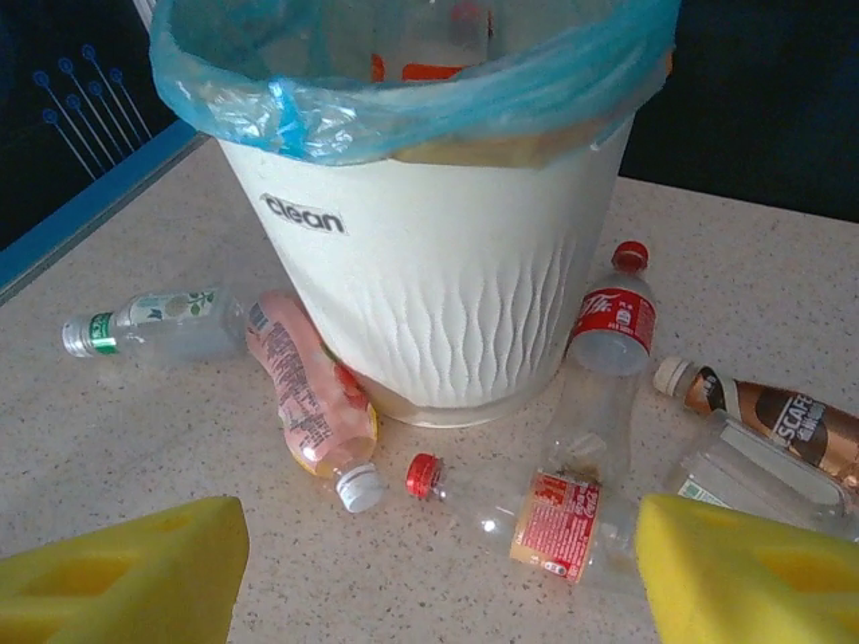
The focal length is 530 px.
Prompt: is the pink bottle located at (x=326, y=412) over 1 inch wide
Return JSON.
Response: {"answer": true}

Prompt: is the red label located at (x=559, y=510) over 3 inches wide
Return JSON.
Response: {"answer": false}

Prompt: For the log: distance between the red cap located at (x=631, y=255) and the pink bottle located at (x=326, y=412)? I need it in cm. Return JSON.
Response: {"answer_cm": 30.8}

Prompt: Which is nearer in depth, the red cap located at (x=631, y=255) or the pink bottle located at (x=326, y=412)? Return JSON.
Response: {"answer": "pink bottle"}

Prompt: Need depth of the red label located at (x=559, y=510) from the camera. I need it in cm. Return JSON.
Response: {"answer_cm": 32.3}

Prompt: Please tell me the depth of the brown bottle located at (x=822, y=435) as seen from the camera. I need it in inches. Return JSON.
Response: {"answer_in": 13.5}

